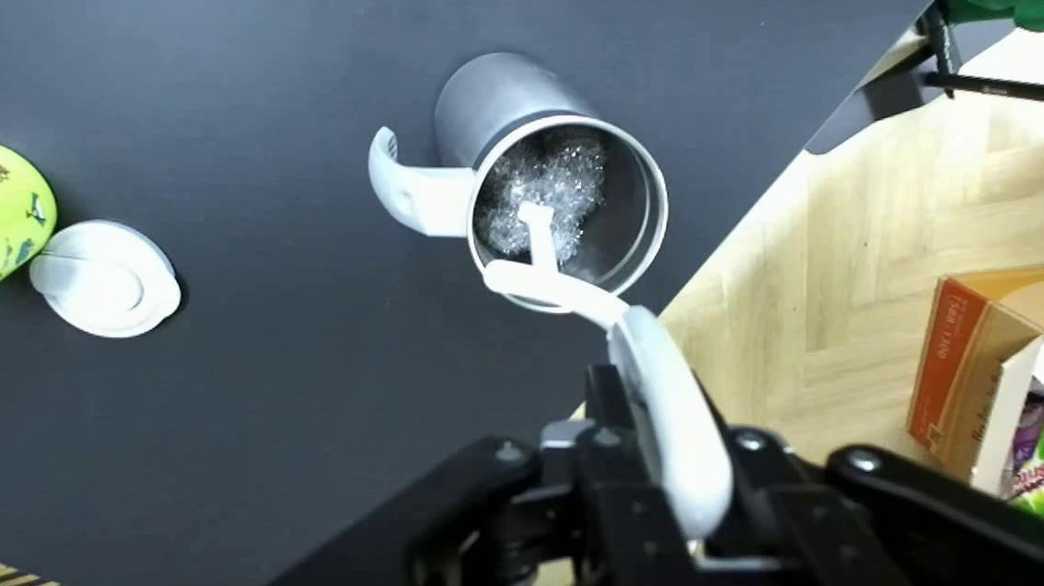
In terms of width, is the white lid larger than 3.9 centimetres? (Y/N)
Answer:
Y
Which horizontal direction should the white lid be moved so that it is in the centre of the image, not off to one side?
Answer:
right
